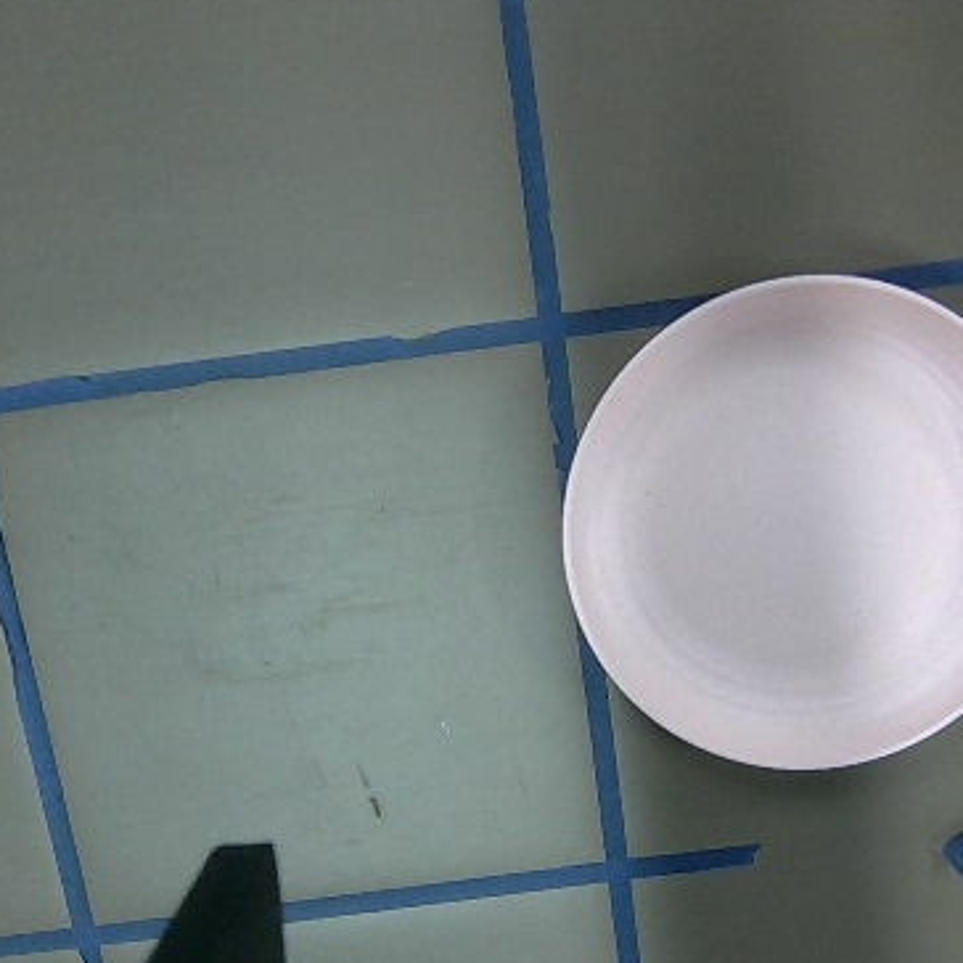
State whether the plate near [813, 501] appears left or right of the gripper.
right
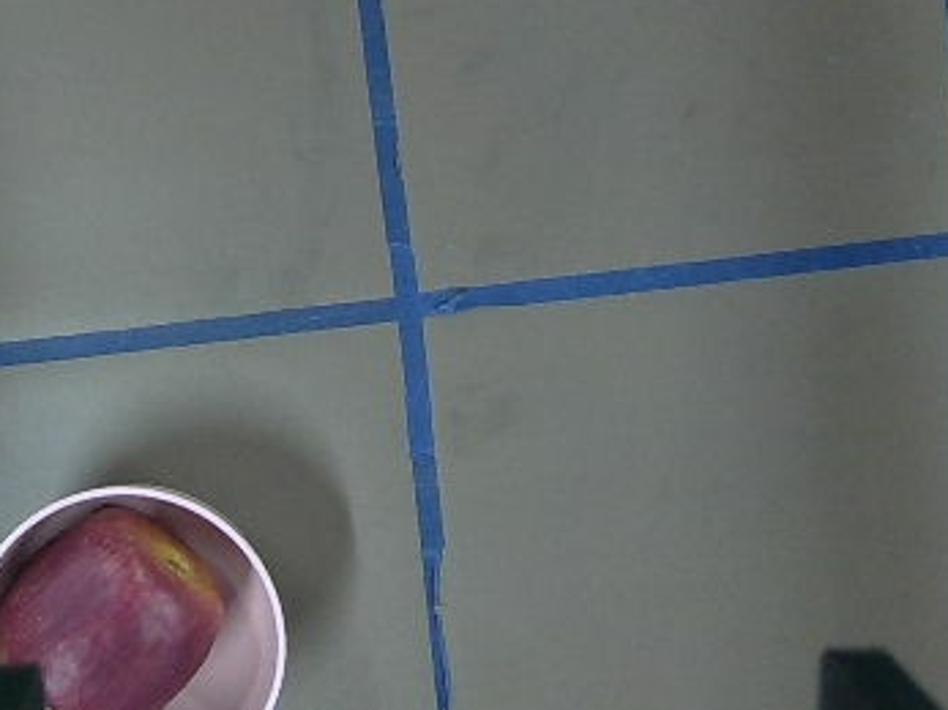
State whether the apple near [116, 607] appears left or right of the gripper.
left
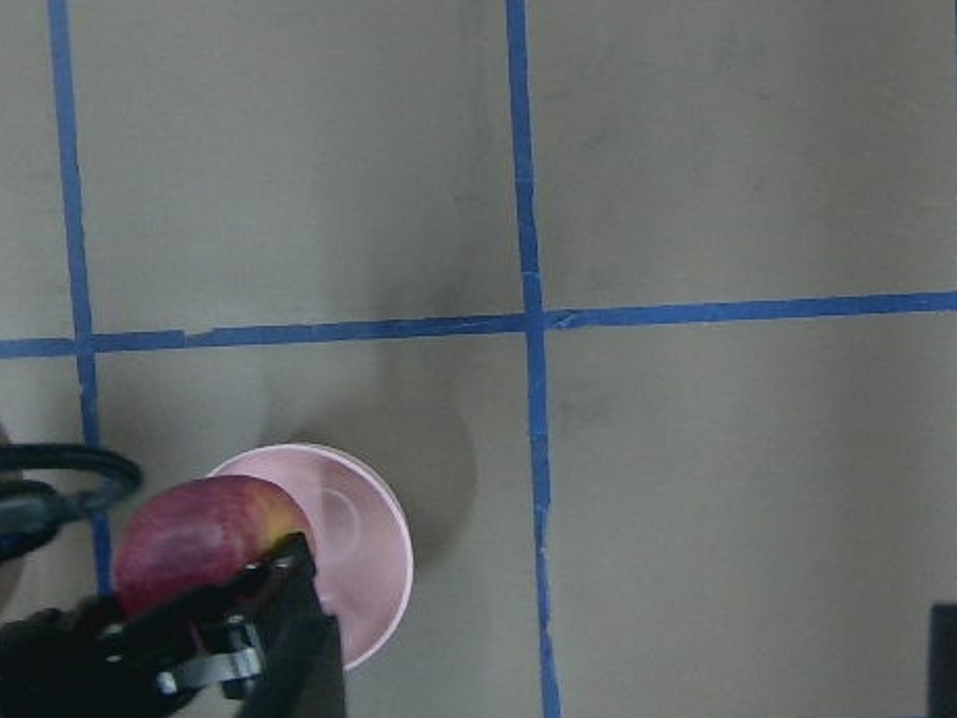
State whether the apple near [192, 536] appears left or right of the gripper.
left
